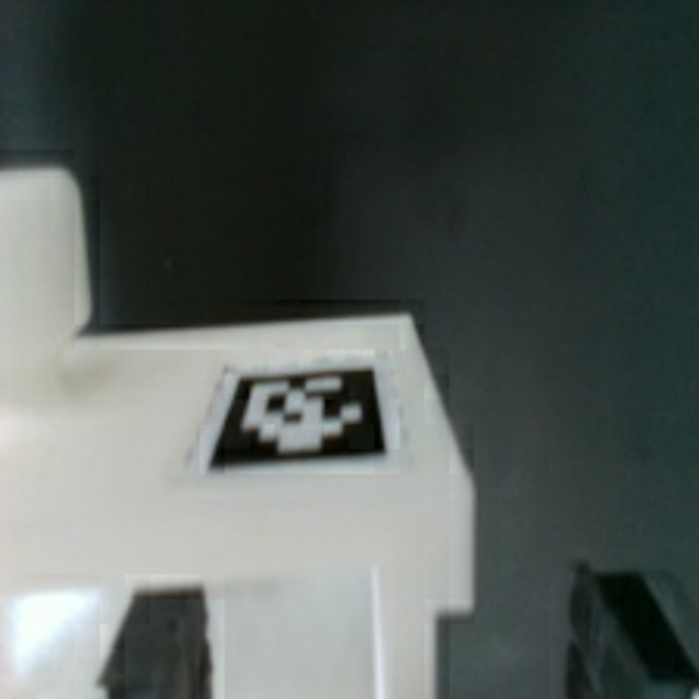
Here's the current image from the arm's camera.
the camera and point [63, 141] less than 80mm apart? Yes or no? no
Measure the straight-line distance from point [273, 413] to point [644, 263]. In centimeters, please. 11.5cm
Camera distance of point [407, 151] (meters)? 0.126m
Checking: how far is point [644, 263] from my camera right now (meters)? 0.134m
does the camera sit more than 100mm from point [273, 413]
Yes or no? no
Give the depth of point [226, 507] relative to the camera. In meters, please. 0.049m
